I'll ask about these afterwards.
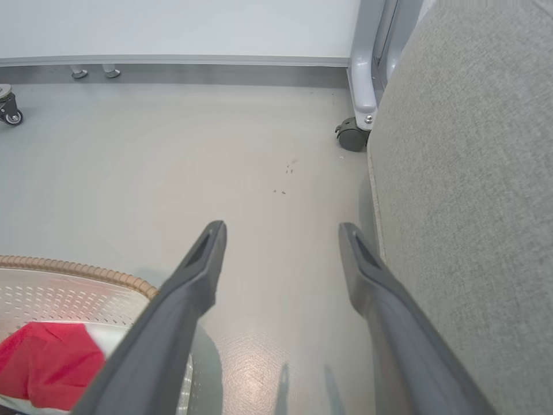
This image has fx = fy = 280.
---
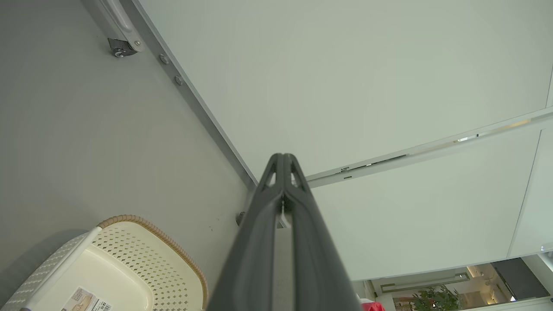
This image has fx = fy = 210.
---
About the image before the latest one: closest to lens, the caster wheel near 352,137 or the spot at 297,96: caster wheel near 352,137
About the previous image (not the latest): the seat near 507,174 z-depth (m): 0.143
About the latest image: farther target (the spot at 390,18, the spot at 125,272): spot at 390,18
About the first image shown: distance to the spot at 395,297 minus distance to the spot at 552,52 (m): -0.066
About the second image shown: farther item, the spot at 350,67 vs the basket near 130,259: spot at 350,67
